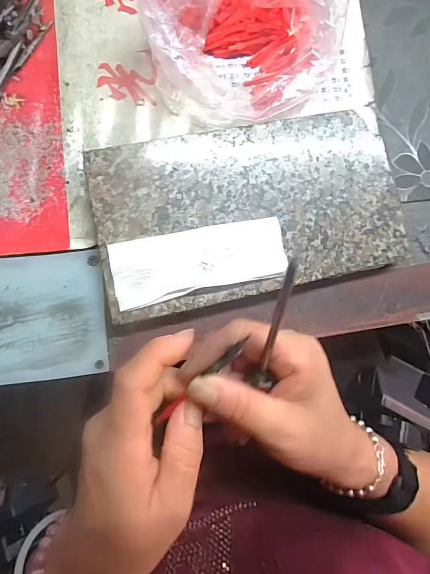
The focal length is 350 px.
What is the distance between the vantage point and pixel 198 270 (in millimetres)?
265

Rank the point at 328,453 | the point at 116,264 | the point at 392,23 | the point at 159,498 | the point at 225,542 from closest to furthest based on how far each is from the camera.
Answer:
the point at 159,498
the point at 328,453
the point at 116,264
the point at 225,542
the point at 392,23

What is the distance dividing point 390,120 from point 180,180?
208 mm

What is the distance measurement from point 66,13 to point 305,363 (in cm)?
33.1

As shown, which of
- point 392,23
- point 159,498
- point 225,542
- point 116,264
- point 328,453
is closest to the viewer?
point 159,498

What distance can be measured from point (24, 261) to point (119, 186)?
3.70 inches

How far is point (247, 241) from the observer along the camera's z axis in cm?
26.9

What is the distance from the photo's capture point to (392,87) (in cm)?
32.0

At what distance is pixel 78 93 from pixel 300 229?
0.214 metres

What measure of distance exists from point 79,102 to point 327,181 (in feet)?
0.700

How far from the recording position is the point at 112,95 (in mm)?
277

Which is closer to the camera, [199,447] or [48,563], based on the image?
[199,447]

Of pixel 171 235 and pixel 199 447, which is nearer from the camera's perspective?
pixel 199 447

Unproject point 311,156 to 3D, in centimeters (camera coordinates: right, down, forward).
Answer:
(7.7, -10.7, 28.0)

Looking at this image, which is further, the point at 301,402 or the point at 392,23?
the point at 392,23

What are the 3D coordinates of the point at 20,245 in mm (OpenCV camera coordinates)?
(-153, -33, 265)

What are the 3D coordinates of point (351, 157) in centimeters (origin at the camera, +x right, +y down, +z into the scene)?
(11.1, -10.8, 28.7)

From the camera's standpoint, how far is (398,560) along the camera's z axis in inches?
9.97

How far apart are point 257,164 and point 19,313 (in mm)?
216

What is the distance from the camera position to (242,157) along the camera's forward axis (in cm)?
27.1

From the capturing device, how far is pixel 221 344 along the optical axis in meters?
0.206

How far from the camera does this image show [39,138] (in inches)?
10.53

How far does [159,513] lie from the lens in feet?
0.624
